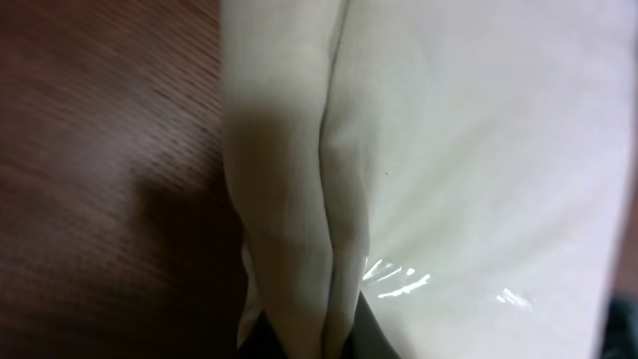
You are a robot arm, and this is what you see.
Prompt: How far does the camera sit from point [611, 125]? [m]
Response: The depth is 0.175 meters.

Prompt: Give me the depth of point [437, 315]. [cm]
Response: 12.9 centimeters, roughly.

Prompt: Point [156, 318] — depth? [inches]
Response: I'd say 4.0 inches.

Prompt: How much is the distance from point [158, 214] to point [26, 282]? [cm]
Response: Straight line: 3.8 centimeters.

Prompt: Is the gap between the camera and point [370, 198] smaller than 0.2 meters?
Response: yes

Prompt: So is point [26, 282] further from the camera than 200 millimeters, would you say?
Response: no

